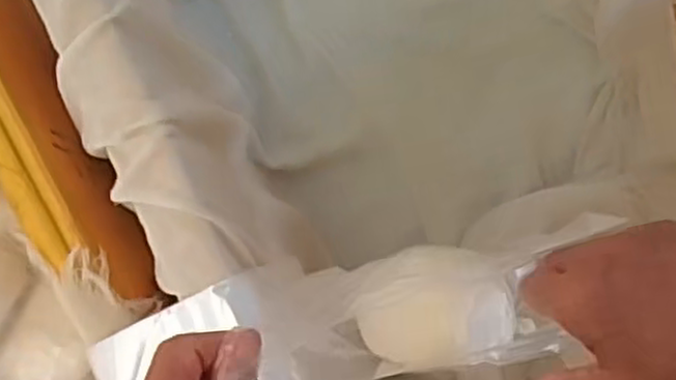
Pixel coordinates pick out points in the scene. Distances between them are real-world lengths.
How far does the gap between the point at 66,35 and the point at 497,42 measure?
0.400 meters

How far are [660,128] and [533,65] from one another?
124 millimetres

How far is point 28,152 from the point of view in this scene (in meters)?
0.468

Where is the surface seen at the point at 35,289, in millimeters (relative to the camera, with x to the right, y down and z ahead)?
(-199, 65, 503)

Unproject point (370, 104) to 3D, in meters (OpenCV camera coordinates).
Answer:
(0.030, -0.080, 0.716)

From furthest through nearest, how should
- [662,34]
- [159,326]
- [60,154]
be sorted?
[662,34] > [60,154] > [159,326]

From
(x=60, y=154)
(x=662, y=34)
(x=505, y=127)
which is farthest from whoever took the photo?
(x=505, y=127)

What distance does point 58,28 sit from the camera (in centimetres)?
45.8

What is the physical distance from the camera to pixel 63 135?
0.505 meters

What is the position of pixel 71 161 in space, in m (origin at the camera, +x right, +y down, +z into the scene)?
(-0.174, -0.019, 0.497)

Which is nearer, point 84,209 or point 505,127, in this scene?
point 84,209

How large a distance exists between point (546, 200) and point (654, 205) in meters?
0.094

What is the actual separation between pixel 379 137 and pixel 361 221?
8.0 centimetres

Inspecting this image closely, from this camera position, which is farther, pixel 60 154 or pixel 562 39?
pixel 562 39

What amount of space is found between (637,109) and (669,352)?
426 millimetres

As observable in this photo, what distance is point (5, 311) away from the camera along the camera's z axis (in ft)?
1.588

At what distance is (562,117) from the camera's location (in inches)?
27.72

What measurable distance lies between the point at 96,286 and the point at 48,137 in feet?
0.344

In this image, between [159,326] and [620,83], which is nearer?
[159,326]

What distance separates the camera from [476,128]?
2.336 feet

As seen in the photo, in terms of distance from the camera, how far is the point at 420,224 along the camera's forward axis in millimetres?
704

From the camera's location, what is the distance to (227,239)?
45.6cm

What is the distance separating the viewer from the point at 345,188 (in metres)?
0.712
